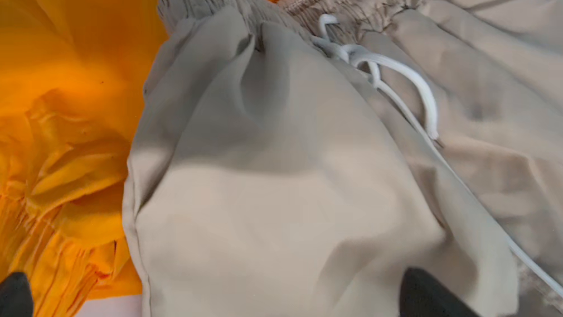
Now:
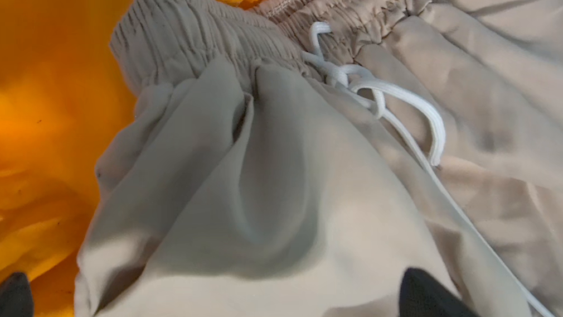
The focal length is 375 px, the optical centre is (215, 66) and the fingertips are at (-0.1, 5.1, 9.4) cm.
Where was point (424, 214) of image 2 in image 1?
[404, 152]
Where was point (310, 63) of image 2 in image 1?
[317, 44]
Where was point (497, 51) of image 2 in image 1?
[487, 38]
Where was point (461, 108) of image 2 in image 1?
[453, 84]
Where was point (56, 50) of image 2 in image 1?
[117, 29]
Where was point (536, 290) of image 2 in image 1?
[538, 258]
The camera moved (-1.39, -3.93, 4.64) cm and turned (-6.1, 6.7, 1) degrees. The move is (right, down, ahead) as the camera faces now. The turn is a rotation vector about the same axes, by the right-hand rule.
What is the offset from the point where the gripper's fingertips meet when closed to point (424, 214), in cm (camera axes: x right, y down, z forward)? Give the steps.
In image 1: (404, 152)
Lens distortion: small
With the camera's turn undone = (404, 152) rotated by (6.1, -6.7, -1) degrees = (350, 105)
Shift in y = 105 - 214 = -109 px
Pixels from centre = 105 - 66 = 39 px
Depth = (focal length × move down - pixels from centre × move ahead) / shift = (375 × (-3.93) - 39 × 4.64) / (-109) = (-1473.75 - 180.96) / (-109) = -1654.71 / (-109) = 15.2 cm
Right of the camera ≈ 8.5 cm
Down from the camera ≈ 5.5 cm
Offset = (right, down, depth) - fingertips = (8.5, 5.5, 15.2) - (-0.1, 5.1, 9.4) = (8.6, 0.4, 5.8) cm
Would closing now pinch that exact spot? no
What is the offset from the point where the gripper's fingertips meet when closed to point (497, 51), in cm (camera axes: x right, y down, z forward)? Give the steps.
In image 1: (487, 38)
Lens distortion: small
With the camera's turn undone = (487, 38) rotated by (6.1, -6.7, -1) degrees = (427, -3)
Shift in x = 427 - 497 = -70 px
Pixels from centre = 427 - 215 = 212 px
Depth = (focal length × move right - pixels from centre × move ahead) / shift = (375 × (-1.39) - 212 × 4.64) / (-70) = (-521.25 - 983.68) / (-70) = -1504.93 / (-70) = 21.5 cm
Right of the camera = (x - centre x) × depth / focal length = (497 - 215) × 21.5 / 375 = 16.2 cm
Down from the camera = (y - centre y) × depth / focal length = (51 - 66) × 21.5 / 375 = -0.9 cm
Offset = (right, down, depth) - fingertips = (16.2, -0.9, 21.5) - (-0.1, 5.1, 9.4) = (16.3, -6.0, 12.1) cm
Would closing now pinch that exact spot? no
